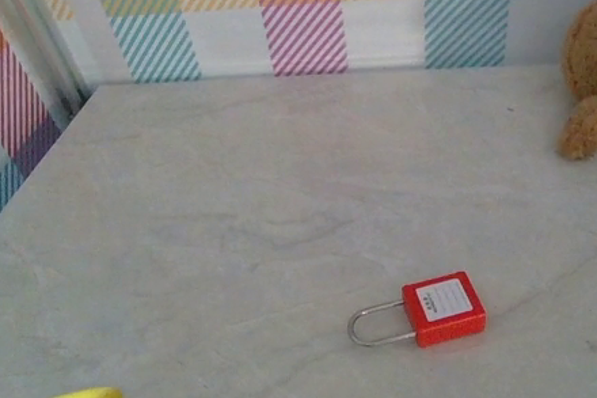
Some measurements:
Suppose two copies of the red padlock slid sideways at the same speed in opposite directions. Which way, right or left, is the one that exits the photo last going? left
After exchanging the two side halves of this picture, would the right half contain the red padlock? no
